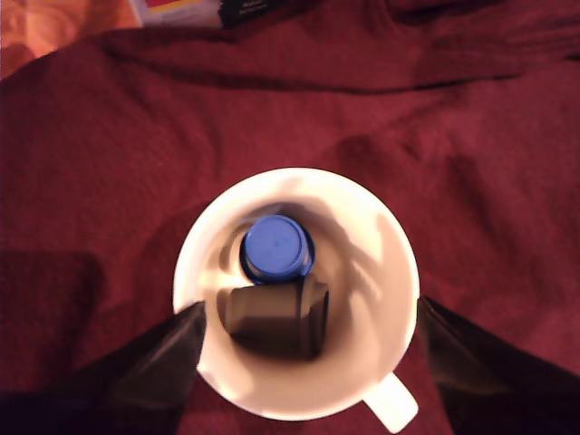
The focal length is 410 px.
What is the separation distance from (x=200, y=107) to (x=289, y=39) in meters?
0.058

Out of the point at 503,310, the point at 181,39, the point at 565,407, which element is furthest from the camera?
the point at 503,310

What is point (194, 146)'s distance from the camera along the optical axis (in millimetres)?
214

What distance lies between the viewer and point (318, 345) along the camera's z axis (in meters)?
0.172

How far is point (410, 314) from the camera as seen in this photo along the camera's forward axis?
5.49 inches

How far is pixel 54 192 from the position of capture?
204mm

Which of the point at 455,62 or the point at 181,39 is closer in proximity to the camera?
the point at 181,39

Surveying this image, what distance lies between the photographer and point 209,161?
0.214 metres

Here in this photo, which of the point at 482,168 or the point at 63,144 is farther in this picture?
the point at 482,168

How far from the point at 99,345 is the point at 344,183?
14.3 centimetres

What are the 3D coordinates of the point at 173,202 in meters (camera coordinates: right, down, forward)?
(-0.061, -0.010, 0.208)

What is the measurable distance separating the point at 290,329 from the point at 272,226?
0.042 metres

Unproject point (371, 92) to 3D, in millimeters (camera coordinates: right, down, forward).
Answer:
(43, -71, 227)

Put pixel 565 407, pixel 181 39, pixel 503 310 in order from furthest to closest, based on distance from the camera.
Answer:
pixel 503 310, pixel 181 39, pixel 565 407

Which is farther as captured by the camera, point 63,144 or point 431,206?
point 431,206

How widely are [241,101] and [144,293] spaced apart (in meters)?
0.110

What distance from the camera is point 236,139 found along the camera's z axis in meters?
0.217

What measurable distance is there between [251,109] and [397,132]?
0.266 feet

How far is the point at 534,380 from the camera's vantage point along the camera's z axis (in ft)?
0.256

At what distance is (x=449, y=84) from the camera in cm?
23.3

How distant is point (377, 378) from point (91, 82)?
187mm

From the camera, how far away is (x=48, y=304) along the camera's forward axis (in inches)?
7.59

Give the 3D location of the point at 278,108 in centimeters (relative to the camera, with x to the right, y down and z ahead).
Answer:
(-0.8, -6.1, 22.1)
